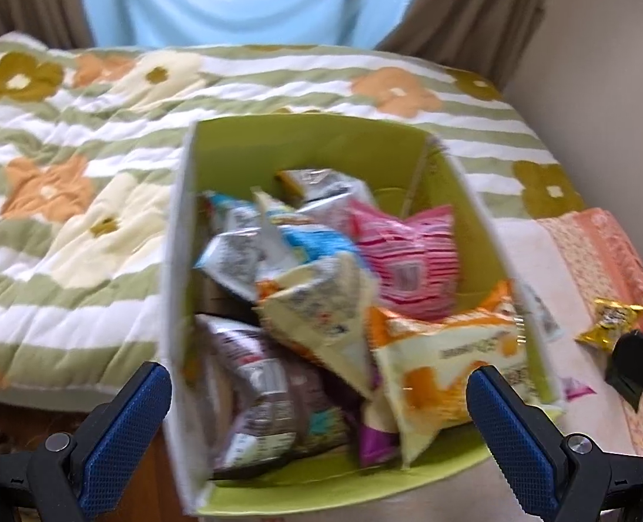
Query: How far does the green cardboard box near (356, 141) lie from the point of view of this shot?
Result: 373 millimeters
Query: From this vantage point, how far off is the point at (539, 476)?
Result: 60 millimeters
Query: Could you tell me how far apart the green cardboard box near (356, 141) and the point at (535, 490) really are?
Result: 362 millimeters
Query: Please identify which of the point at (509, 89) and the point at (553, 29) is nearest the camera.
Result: the point at (553, 29)
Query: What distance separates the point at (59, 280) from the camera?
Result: 514 millimeters
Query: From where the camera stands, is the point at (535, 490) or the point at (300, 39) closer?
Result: the point at (535, 490)
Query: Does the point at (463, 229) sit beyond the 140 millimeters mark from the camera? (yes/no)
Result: yes
